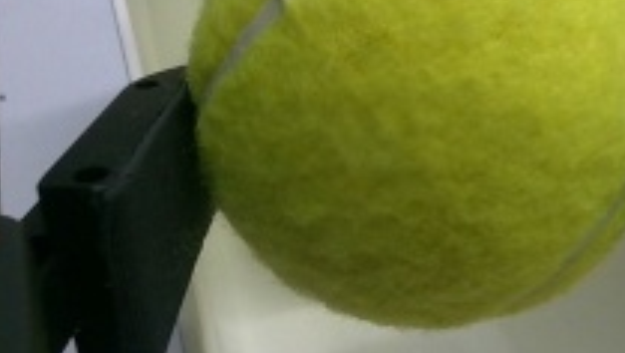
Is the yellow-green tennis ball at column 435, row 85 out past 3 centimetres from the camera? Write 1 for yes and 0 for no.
1
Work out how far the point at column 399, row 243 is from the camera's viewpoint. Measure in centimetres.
The camera is 8.2 centimetres from the point at column 399, row 243.
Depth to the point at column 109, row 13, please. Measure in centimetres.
The camera is 29.8 centimetres from the point at column 109, row 13.
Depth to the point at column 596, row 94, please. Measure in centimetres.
It's roughly 7.4 centimetres from the lens.
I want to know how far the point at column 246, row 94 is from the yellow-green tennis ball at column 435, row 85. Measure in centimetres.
Roughly 2.5 centimetres in a straight line.
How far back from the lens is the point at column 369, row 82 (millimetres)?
Looks like 75 millimetres.
